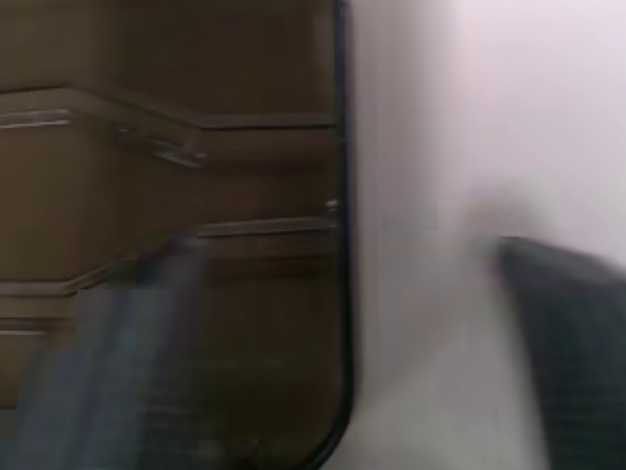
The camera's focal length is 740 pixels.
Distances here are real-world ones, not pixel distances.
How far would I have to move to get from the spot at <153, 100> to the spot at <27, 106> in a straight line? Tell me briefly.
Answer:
Best guess: 23 millimetres.
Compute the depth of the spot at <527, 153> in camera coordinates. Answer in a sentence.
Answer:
It's about 113 millimetres away.
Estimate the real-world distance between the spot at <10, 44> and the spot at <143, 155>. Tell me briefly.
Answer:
Best guess: 32 millimetres.
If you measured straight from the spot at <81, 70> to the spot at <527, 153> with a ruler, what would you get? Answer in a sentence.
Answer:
My estimate is 73 millimetres.
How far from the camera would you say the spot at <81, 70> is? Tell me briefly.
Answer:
121 millimetres.
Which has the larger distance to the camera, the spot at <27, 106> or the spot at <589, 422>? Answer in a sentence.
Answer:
The spot at <27, 106> is further away.
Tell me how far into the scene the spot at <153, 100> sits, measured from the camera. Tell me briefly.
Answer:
About 119 millimetres from the camera.
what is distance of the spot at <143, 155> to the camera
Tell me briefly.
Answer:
Depth: 117 millimetres.
